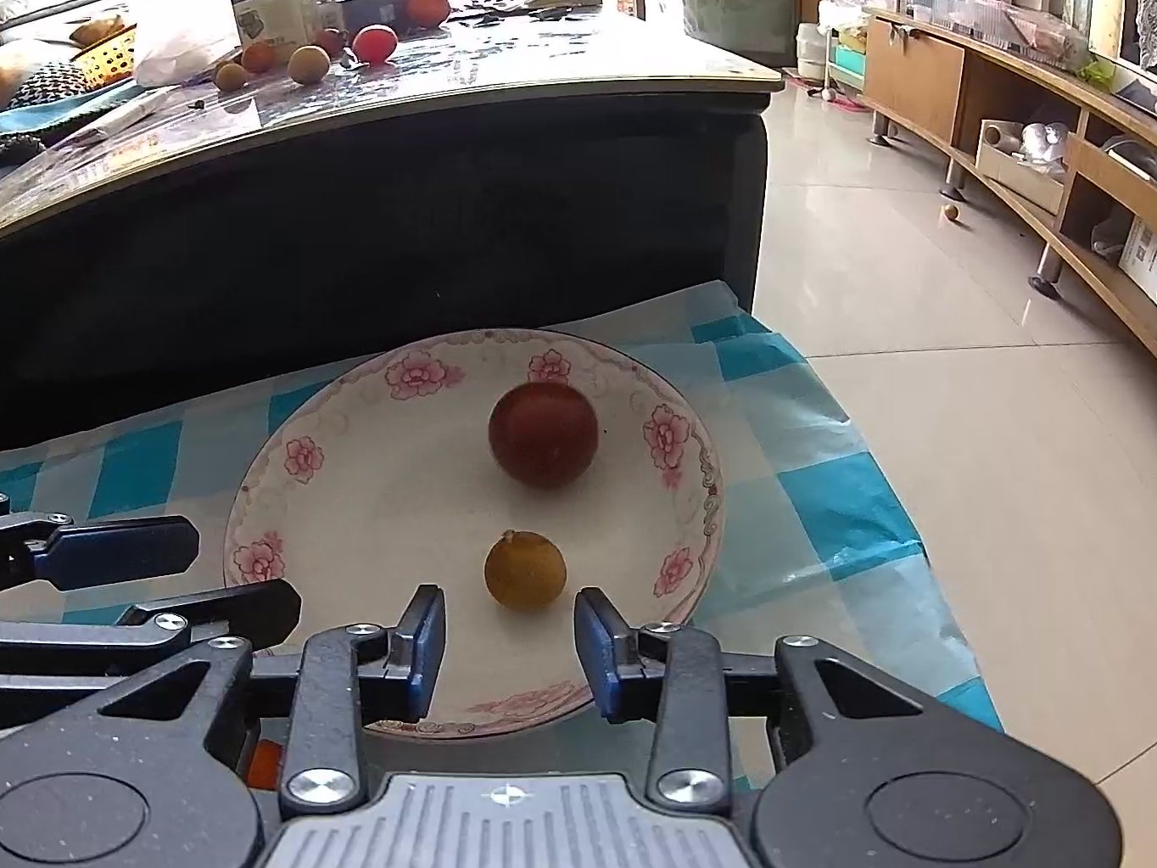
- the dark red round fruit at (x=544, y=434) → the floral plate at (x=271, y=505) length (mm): 113
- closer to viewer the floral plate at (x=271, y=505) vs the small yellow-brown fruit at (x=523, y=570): small yellow-brown fruit
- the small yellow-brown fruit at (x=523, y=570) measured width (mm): 28
